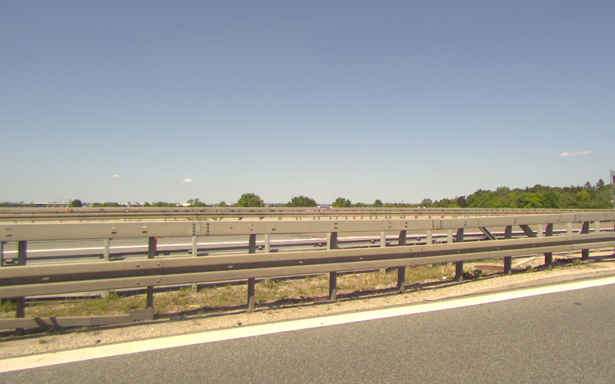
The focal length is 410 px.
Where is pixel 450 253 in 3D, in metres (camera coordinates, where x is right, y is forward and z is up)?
(2.41, 6.84, -0.99)

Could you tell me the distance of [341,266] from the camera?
19.2 feet

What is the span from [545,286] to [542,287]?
119 mm

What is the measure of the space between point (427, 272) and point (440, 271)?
1.22ft

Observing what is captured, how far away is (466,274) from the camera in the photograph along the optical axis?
7.72 metres

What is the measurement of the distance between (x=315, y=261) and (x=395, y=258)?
4.52 ft

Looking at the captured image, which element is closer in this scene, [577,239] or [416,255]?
[416,255]

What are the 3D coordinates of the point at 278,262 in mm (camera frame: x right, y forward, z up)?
(-392, 5522, -917)

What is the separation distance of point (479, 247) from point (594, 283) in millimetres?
1977

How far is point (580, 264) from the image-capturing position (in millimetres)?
8150

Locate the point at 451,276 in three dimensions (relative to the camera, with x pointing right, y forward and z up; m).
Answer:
(2.75, 7.77, -1.55)

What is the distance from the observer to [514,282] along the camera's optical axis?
6927mm

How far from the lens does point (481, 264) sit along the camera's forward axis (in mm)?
9123

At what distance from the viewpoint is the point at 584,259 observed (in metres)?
8.64

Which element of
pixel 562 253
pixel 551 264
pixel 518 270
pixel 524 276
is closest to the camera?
pixel 524 276

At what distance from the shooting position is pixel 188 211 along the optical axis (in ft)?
74.2

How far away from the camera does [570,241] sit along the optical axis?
8335 millimetres

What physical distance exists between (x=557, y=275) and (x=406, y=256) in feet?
10.6

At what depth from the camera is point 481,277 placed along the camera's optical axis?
727 cm

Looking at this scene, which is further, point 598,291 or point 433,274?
point 433,274

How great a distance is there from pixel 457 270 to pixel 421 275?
0.85 m

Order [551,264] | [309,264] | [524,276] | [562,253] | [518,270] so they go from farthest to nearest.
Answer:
[562,253] → [551,264] → [518,270] → [524,276] → [309,264]

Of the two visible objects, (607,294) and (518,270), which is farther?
(518,270)
